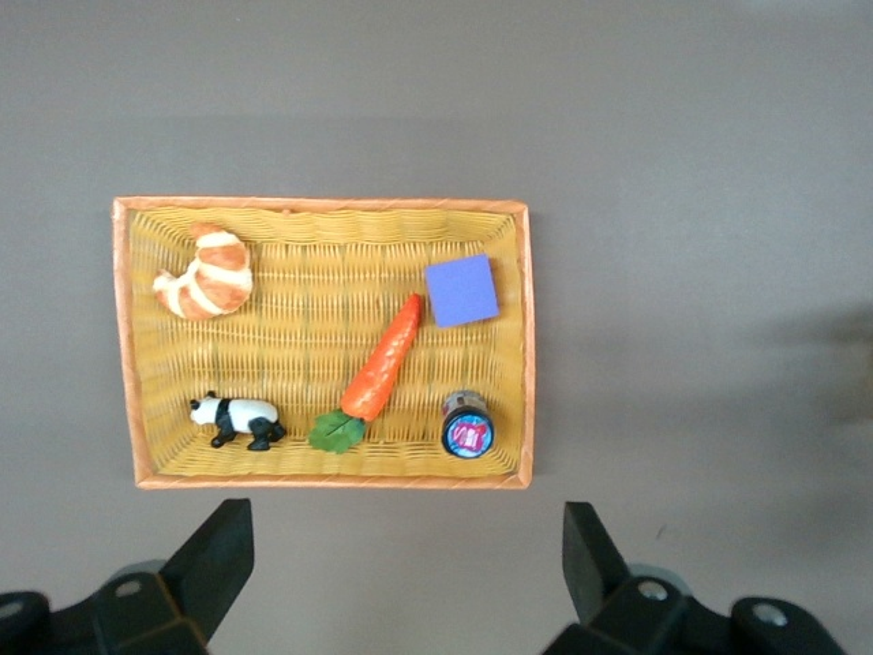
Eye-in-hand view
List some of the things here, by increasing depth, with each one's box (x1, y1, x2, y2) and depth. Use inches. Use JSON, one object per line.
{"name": "small black jar", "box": [442, 390, 495, 458], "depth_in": 19.4}
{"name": "blue block", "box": [424, 254, 499, 328], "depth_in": 19.9}
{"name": "toy croissant", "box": [153, 222, 252, 321], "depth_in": 20.1}
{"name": "orange toy carrot", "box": [308, 293, 421, 453], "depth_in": 21.2}
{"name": "toy panda figurine", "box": [190, 392, 286, 450], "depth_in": 21.3}
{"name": "yellow wicker basket", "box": [113, 196, 535, 489], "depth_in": 22.2}

